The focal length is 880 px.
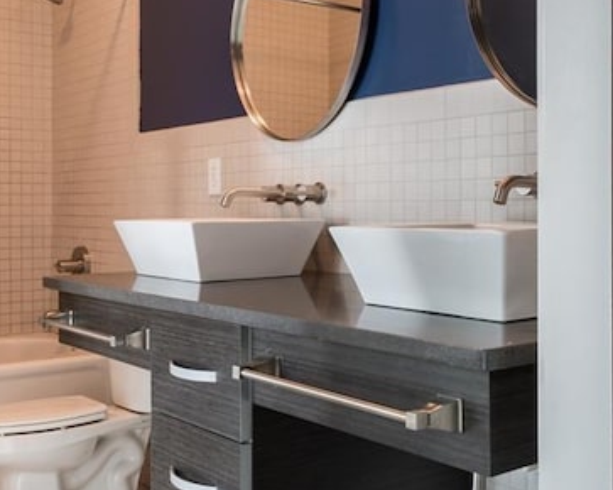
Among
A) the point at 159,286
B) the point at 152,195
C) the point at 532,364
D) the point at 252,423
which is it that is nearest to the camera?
the point at 532,364

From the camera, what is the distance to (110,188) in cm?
351

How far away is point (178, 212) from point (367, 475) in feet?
4.91

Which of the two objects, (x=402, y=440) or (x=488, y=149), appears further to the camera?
(x=488, y=149)

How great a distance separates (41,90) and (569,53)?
11.1 ft

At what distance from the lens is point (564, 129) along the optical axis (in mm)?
966

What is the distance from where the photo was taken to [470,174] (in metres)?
1.91

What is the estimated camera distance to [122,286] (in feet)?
6.65

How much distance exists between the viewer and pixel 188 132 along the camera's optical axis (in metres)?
2.97

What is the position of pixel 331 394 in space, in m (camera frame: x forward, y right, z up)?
(1.33, 0.04, -0.22)

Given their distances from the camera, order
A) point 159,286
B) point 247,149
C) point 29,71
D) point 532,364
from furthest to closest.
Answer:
1. point 29,71
2. point 247,149
3. point 159,286
4. point 532,364

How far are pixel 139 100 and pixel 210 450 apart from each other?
188 centimetres

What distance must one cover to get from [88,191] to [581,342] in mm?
2981

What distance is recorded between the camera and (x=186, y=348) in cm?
174

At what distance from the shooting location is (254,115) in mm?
2609

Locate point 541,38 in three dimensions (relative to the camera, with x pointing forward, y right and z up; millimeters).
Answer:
(1000, 273, 242)

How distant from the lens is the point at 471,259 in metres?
1.33

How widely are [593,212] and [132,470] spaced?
2.34 metres

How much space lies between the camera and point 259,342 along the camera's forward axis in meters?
1.54

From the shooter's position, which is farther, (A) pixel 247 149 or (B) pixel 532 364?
(A) pixel 247 149

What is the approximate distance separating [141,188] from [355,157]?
48.7 inches

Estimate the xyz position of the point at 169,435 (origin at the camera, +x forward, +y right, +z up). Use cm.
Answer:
(182, -27, -38)

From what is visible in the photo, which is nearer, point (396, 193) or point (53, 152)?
point (396, 193)
